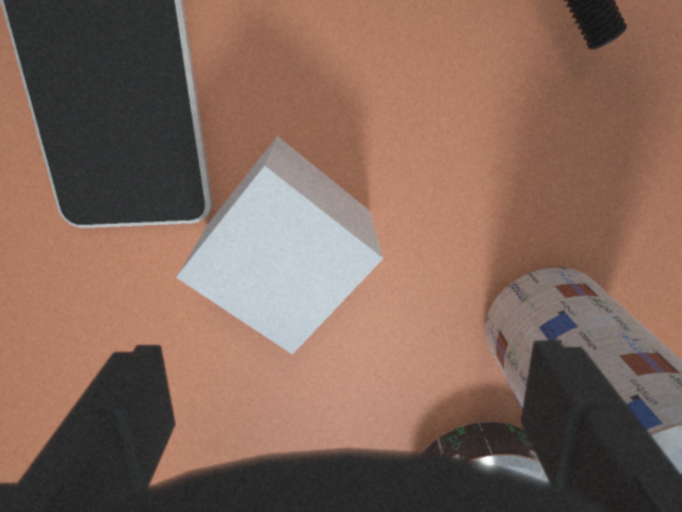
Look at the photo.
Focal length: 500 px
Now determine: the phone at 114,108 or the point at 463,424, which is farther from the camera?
point at 463,424
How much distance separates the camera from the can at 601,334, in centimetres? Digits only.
20.5
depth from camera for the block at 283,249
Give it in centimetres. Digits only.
19.4
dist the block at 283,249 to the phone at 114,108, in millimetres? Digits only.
101
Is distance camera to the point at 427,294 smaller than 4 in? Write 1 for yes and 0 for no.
0
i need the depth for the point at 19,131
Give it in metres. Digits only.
0.228
